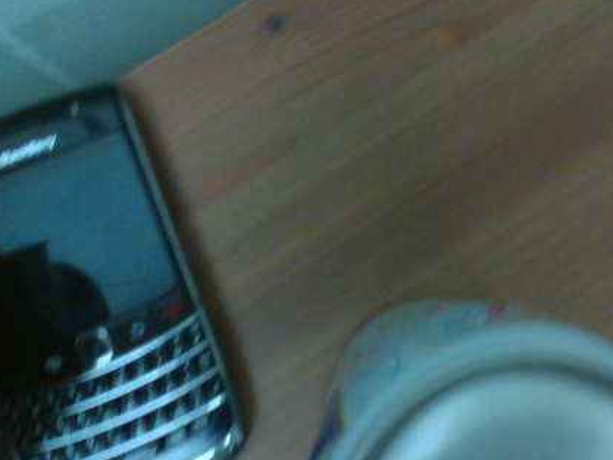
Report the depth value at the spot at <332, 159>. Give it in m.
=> ~0.252 m
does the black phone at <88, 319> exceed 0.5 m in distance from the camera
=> No
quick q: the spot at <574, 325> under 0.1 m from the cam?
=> No
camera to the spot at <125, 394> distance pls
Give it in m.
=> ~0.242 m
